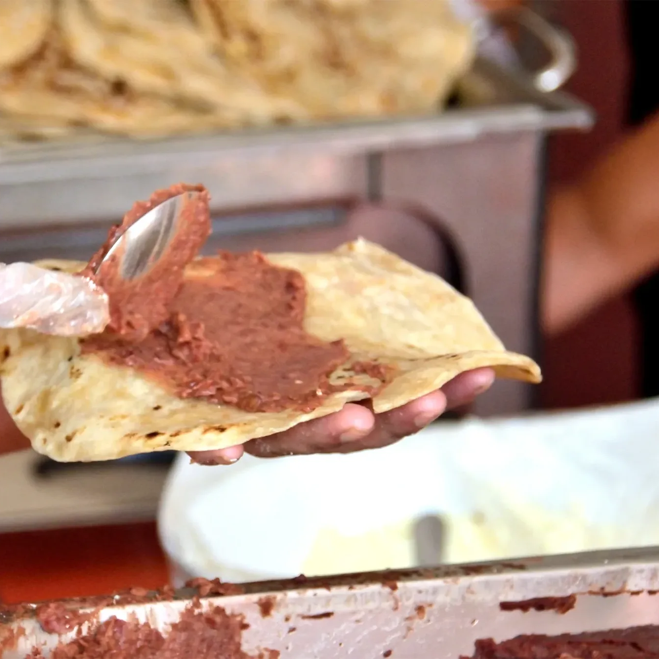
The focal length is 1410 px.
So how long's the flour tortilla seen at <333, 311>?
approximately 19.5 cm
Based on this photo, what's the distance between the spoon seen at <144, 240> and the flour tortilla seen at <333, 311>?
approximately 10.4 cm
